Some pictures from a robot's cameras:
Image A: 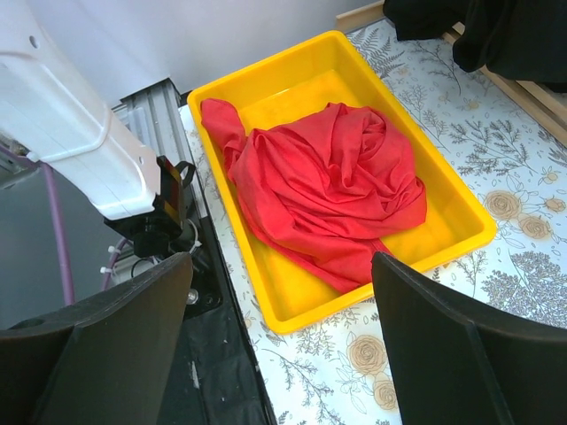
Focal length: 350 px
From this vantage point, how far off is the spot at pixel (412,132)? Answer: 402 mm
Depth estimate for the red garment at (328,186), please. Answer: 397 mm
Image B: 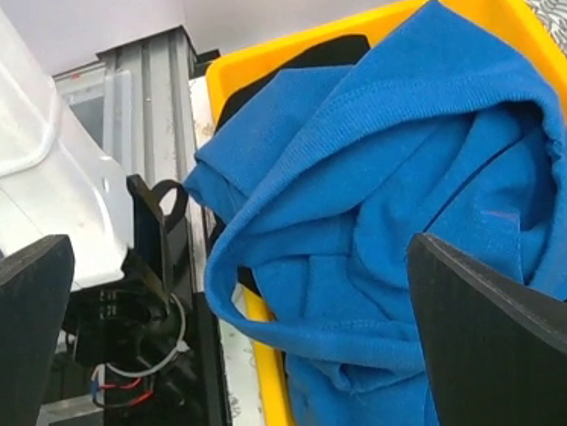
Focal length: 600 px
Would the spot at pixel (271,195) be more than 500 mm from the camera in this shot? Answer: no
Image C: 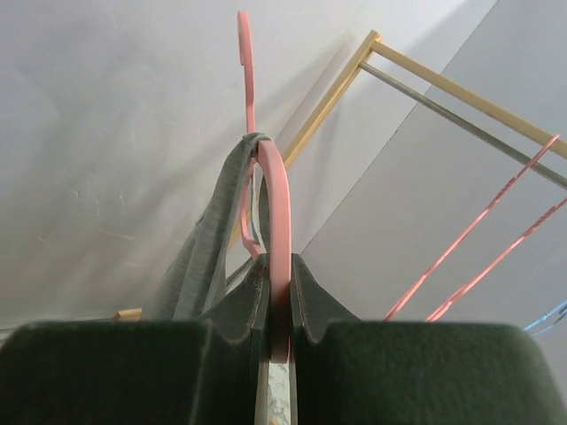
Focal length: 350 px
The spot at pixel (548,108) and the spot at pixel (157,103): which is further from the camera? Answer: the spot at pixel (548,108)
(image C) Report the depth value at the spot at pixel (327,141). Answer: 659 mm
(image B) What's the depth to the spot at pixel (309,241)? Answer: 309 mm
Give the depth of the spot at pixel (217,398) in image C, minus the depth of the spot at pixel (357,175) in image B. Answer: -240 mm
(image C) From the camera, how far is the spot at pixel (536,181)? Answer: 610 mm
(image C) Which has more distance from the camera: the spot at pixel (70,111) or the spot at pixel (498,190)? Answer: the spot at pixel (498,190)
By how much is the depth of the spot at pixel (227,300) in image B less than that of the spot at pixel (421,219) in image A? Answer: 99 mm
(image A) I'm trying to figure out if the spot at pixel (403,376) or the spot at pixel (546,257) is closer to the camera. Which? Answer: the spot at pixel (403,376)
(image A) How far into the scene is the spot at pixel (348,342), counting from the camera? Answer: 376 mm
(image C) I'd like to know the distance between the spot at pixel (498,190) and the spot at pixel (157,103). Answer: 603 mm
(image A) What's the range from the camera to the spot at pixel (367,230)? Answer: 388 mm
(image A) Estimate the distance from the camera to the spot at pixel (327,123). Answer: 407 mm
